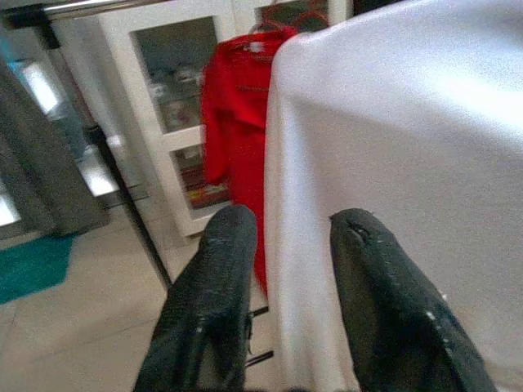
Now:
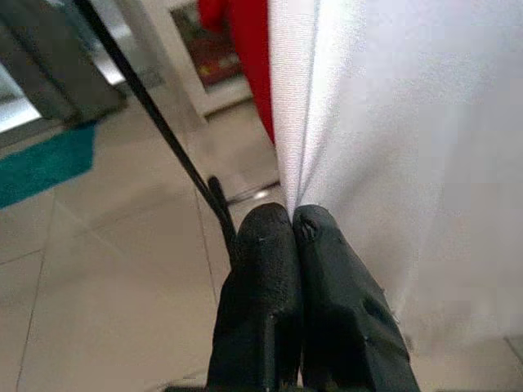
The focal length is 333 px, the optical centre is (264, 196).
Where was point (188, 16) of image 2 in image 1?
[184, 155]
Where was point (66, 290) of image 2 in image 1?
out of view
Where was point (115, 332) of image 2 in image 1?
out of view
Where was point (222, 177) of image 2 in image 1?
hidden
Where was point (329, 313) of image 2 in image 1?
on the gripper
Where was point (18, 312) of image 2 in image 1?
out of view
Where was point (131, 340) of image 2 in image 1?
out of view
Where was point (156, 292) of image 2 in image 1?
out of view
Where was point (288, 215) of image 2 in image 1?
on the gripper
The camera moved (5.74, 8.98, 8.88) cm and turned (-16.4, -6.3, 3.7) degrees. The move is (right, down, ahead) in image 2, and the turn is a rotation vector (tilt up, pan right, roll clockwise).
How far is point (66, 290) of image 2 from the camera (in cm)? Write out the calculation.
Same point in image 1: out of view, so can't triangulate
Depth ~ 92.1 cm
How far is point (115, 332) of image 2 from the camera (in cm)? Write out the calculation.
Same point in image 1: out of view, so can't triangulate
Depth ~ 83.6 cm
